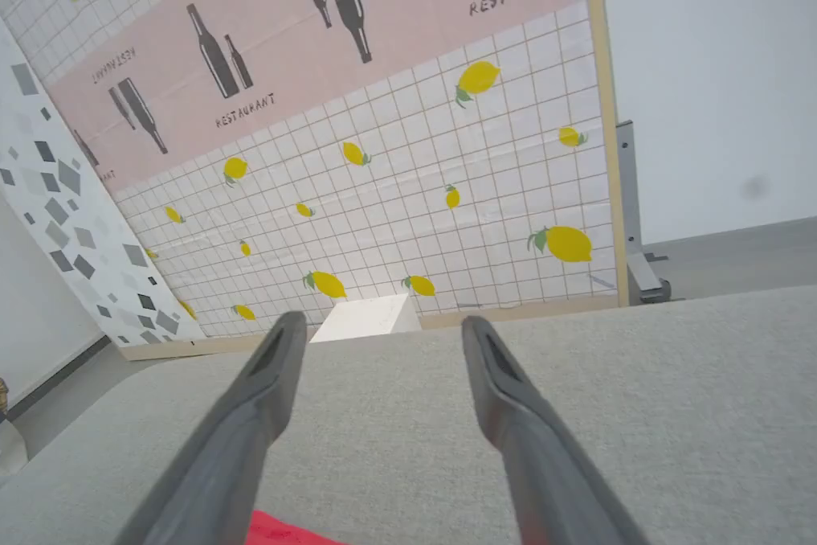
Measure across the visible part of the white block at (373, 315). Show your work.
Physical size ≈ 23.6 cm
Endpoints: (324, 322), (415, 311)
Apparent size = √((415 - 324)² + (322 - 311)²) = 92 px
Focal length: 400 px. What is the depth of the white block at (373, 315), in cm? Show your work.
Distance = focal length · physical size / apparent size = 400 · 23.6 / 92 = 102.6 cm
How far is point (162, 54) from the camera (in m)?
0.87
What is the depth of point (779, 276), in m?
0.81
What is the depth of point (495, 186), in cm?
79.5
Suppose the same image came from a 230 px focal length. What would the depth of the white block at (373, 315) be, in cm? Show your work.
Distance = focal length · physical size / apparent size = 230 · 23.6 / 92 = 59.0 cm
